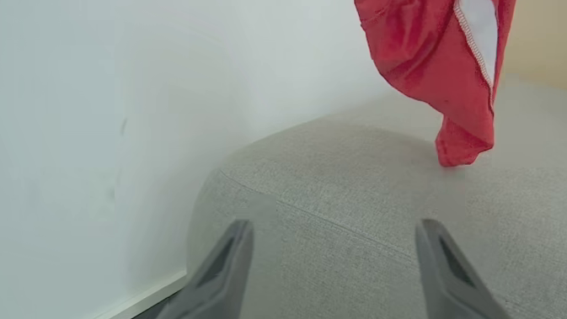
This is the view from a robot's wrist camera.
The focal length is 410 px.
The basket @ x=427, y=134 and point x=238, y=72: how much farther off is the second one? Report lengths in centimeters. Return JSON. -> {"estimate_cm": null}
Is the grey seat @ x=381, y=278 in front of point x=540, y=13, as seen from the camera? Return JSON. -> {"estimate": true}
